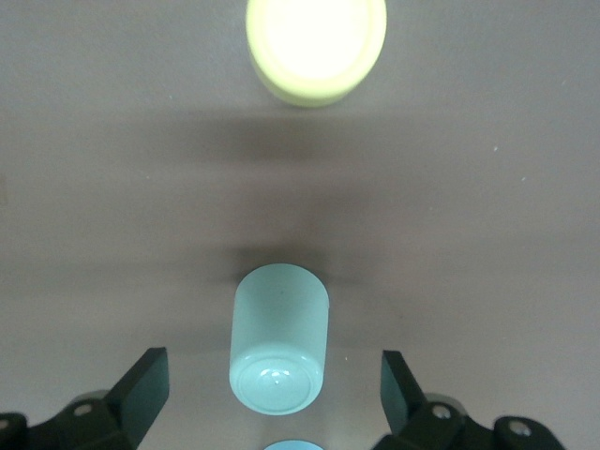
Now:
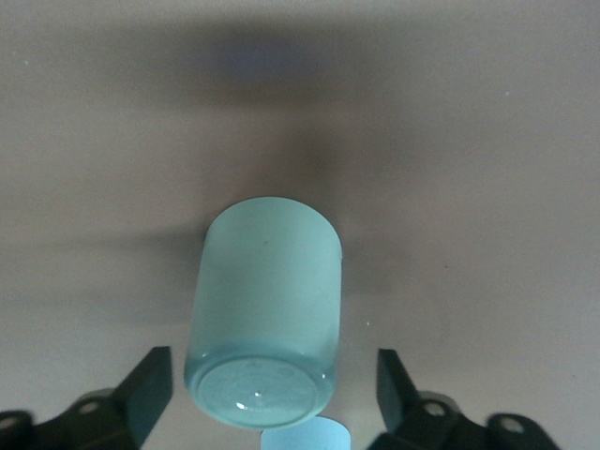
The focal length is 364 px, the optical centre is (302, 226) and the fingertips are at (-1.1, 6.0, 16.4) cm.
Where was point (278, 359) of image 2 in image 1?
[290, 360]
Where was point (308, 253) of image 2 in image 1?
[308, 301]
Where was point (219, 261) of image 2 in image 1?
[252, 301]
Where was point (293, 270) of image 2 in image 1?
[299, 310]
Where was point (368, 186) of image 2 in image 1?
[349, 260]
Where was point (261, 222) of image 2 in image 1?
[279, 279]
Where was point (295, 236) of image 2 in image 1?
[300, 290]
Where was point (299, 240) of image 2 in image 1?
[303, 292]
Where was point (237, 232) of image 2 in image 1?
[263, 285]
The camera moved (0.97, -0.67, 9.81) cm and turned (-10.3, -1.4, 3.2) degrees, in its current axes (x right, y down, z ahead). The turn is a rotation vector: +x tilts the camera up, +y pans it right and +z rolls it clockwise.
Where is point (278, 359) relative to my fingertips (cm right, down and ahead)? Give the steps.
In image 1: (290, 360)
Lens distortion: small
Without the rotation = (290, 360) rotated by (10.3, 1.4, -3.2) degrees = (305, 290)
Shift in y = 290 - 359 = -69 px
Pixels from centre = 290 - 226 = 64 px
Depth = (focal length · move down - pixels from centre · move ahead) / shift = (364 · (-0.67) - 64 · 9.81) / (-69) = (-243.88 - 627.84) / (-69) = -871.72 / (-69) = 12.6 cm
Right of the camera = (x - centre x) · depth / focal length = (278 - 302) · 12.6 / 364 = -0.8 cm
Down from the camera = (y - centre y) · depth / focal length = (359 - 226) · 12.6 / 364 = 4.6 cm
From the fingertips = (right, down, depth) - fingertips = (-0.8, 4.6, 12.6) - (-1.1, 6.0, 16.4) = (0.3, -1.4, -3.8) cm
Between the fingers? maybe
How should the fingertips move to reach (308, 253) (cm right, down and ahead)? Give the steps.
In image 1: (308, 301)
Lens distortion: small
Without the rotation = (308, 301) rotated by (10.3, 1.4, -3.2) degrees = (319, 234)
Shift in y = 234 - 253 = -19 px
Pixels from centre = 234 - 226 = 8 px
Depth = (focal length · move down - pixels from centre · move ahead) / shift = (364 · (-0.67) - 8 · 9.81) / (-19) = (-243.88 - 78.48) / (-19) = -322.36 / (-19) = 17.0 cm
Right of the camera = (x - centre x) · depth / focal length = (308 - 302) · 17.0 / 364 = 0.3 cm
Down from the camera = (y - centre y) · depth / focal length = (253 - 226) · 17.0 / 364 = 1.3 cm
From the fingertips = (right, down, depth) - fingertips = (0.3, 1.3, 17.0) - (-1.1, 6.0, 16.4) = (1.4, -4.7, 0.6) cm
Between the fingers? no
